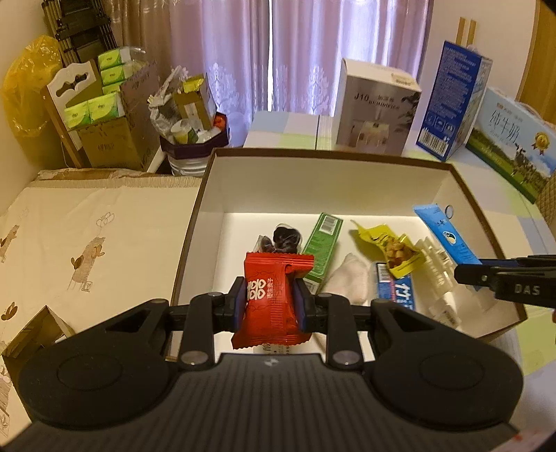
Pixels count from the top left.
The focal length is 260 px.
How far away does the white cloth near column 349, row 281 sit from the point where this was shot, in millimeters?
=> 241 mm
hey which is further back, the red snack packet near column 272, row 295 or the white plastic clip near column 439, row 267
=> the white plastic clip
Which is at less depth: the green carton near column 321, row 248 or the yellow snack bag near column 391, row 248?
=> the green carton
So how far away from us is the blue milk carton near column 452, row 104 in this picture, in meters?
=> 0.408 m
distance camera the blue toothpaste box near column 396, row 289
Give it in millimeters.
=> 268 mm
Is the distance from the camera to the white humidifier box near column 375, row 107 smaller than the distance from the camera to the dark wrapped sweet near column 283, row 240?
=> nope
